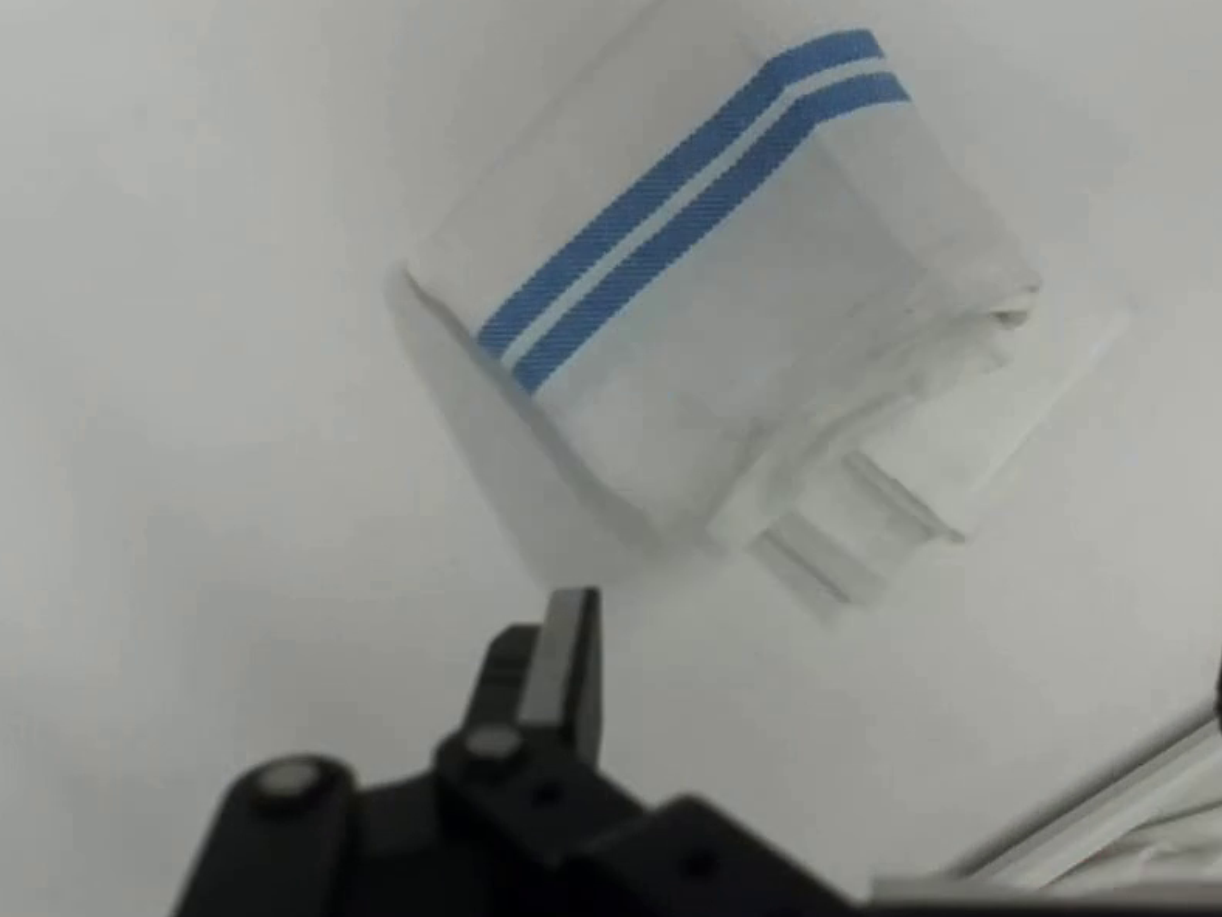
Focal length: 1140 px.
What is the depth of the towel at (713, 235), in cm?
34.2
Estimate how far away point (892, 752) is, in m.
0.45
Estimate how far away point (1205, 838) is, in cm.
45.9
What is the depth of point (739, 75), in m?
0.35
